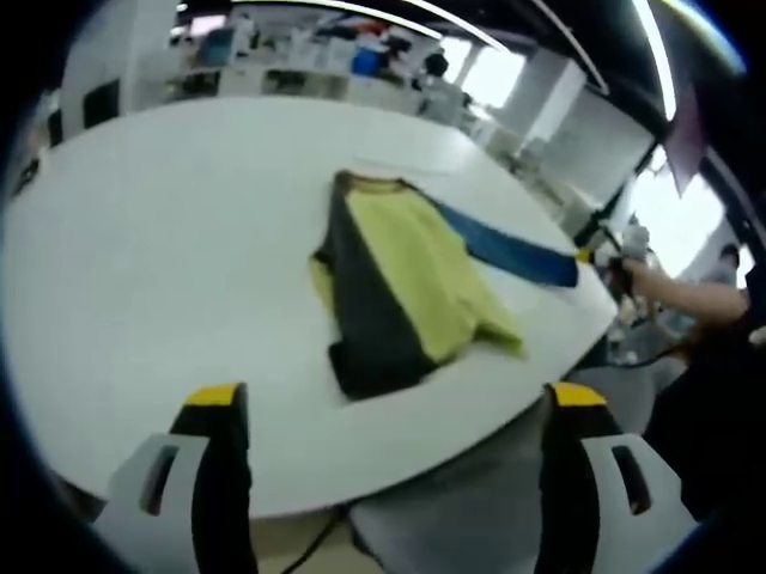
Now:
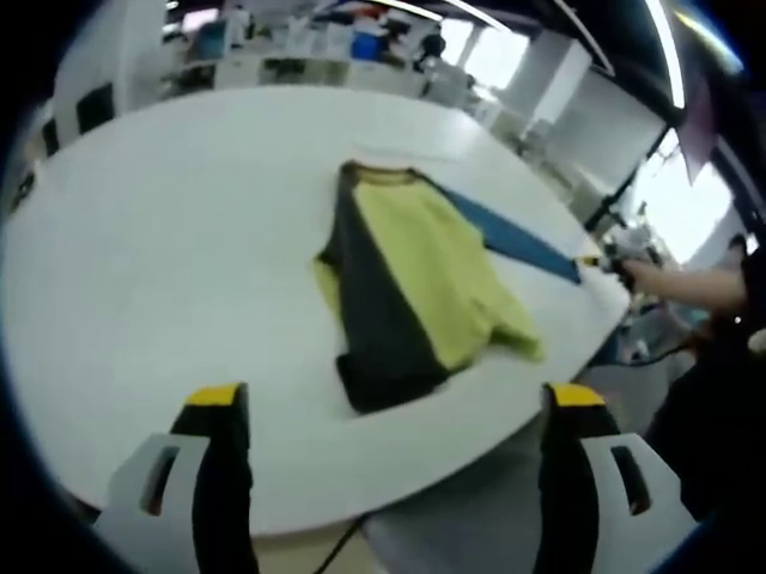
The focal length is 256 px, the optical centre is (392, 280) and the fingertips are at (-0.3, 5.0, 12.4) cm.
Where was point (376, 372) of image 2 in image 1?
[367, 362]
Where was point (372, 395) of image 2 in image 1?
[362, 384]
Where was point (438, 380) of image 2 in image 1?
[425, 372]
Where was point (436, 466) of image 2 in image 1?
[422, 456]
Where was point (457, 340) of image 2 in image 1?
[445, 335]
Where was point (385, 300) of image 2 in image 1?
[376, 296]
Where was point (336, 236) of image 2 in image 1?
[330, 237]
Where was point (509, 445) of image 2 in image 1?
[494, 439]
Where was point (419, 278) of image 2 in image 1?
[408, 277]
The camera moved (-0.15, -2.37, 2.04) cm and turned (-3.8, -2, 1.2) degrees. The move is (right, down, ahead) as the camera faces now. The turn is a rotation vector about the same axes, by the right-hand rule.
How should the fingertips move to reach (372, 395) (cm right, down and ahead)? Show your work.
Match in image 1: (362, 384)
Lens distortion: too large to triangulate
Depth by eye ≈ 21.7 cm
Right of the camera ≈ -1.9 cm
Down from the camera ≈ 10.5 cm
Offset = (right, down, depth) - fingertips = (-1.9, 10.5, 21.7) - (-0.3, 5.0, 12.4) = (-1.6, 5.5, 9.3) cm
Between the fingers? no
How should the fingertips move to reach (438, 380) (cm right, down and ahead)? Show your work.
Match in image 1: (425, 372)
Lens distortion: too large to triangulate
Depth by eye ≈ 24.5 cm
Right of the camera ≈ 4.7 cm
Down from the camera ≈ 10.3 cm
Offset = (right, down, depth) - fingertips = (4.7, 10.3, 24.5) - (-0.3, 5.0, 12.4) = (5.0, 5.3, 12.1) cm
Between the fingers? no
